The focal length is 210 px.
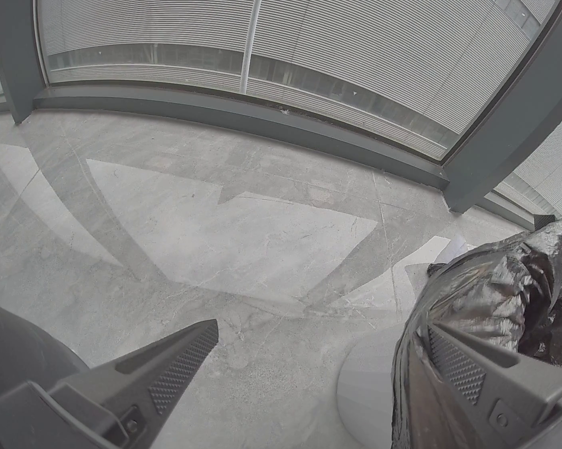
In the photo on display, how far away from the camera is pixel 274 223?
1.142 ft

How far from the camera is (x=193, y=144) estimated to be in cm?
41.5

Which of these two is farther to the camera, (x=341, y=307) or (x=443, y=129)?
(x=443, y=129)

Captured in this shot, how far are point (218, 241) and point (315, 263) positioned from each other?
0.505 feet

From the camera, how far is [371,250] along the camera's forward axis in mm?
354

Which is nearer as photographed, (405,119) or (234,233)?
(234,233)

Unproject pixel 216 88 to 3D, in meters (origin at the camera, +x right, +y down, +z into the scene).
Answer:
(-0.172, -0.336, 0.454)

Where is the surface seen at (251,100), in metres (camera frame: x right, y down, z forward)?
(-0.081, -0.305, 0.465)

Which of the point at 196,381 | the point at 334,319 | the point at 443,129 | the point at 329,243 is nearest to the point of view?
the point at 196,381

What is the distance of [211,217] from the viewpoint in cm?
33.2

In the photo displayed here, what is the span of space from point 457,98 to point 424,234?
0.373m

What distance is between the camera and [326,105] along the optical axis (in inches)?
17.97

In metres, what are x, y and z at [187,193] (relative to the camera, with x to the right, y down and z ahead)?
(-0.162, -0.052, 0.347)

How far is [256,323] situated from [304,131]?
39.9 centimetres

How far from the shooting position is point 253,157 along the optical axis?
426 mm

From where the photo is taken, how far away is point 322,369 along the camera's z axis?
23.9 centimetres

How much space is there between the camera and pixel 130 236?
288 millimetres

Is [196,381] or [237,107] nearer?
[196,381]

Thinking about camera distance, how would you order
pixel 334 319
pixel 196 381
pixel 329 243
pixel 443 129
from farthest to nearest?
pixel 443 129 > pixel 329 243 > pixel 334 319 > pixel 196 381

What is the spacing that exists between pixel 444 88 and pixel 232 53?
515 millimetres

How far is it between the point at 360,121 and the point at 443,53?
26.8 centimetres

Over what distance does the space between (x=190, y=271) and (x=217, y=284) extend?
0.138 feet

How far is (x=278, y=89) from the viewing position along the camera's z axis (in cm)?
44.2
